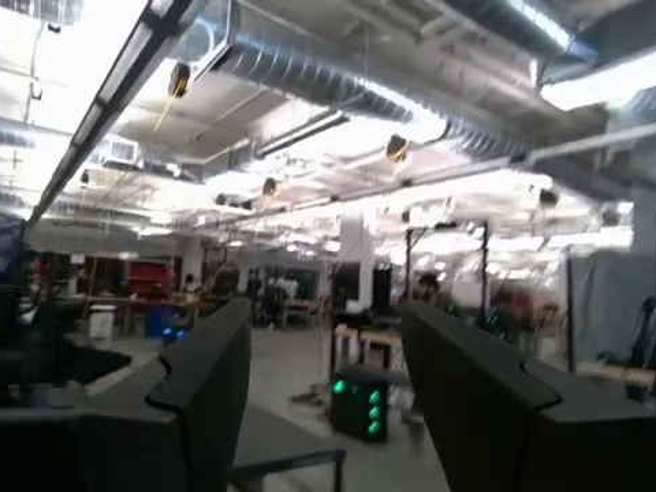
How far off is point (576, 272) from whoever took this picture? 484.8 cm.
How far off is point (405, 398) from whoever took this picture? 389.0 cm.
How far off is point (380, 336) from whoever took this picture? 363.1 cm.
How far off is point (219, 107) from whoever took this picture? 406.0 cm.
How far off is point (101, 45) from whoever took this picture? 291.8 cm.
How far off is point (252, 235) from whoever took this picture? 547.9 cm.
